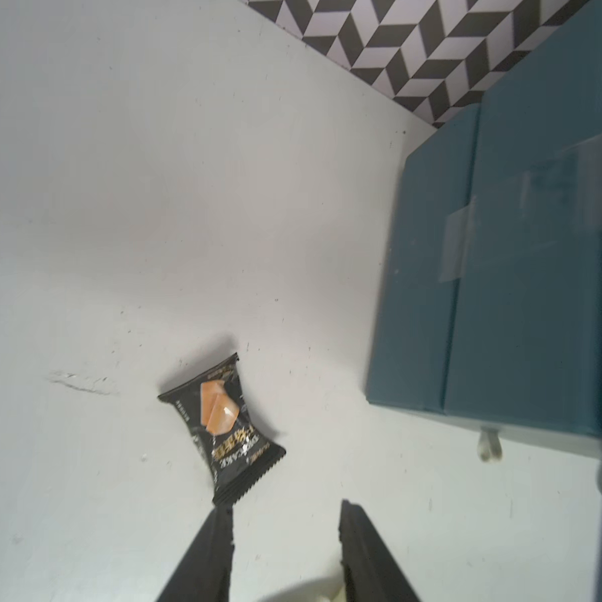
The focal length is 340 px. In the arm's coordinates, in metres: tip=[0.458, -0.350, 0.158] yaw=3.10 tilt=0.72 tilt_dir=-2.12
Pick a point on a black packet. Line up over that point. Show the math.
Black packet: pixel (239, 454)
Where the gripper would land: (178, 427)
Offset right in the image ≈ 0.040 m
Offset up in the image ≈ -0.017 m
Image right, in the arm's axes = (cos(yaw), sin(yaw)) = (cos(3.10), sin(3.10)) = (-0.999, 0.042)
Image up, in the arm's axes = (-sin(yaw), cos(yaw)) = (-0.042, -0.999)
Move = offset right * image right + offset up * image up = 0.040 * (-0.999, 0.042) + (-0.017) * (-0.042, -0.999) = (-0.039, 0.019) m
Target = tip + move = (0.458, -0.350) + (-0.039, 0.019) = (0.419, -0.331) m
Distance to move = sqrt((-0.039)^2 + 0.019^2) = 0.043 m
Lined up before moving (within 0.02 m)? 0.043 >= 0.02, so no
